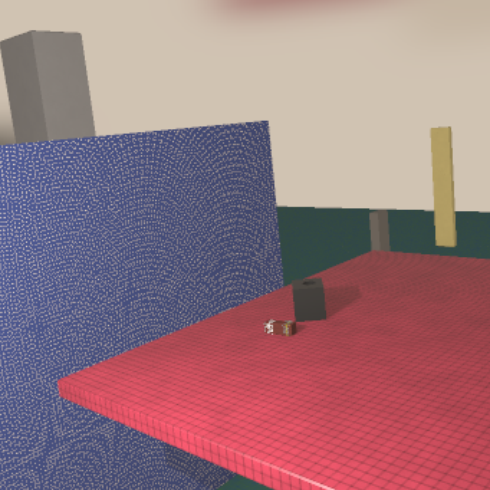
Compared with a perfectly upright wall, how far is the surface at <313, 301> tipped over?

0°

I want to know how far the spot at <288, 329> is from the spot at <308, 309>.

8 cm

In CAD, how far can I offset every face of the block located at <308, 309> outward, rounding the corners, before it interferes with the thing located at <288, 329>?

5 cm

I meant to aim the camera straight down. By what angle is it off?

79°

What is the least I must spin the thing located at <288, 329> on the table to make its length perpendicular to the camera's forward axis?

33°

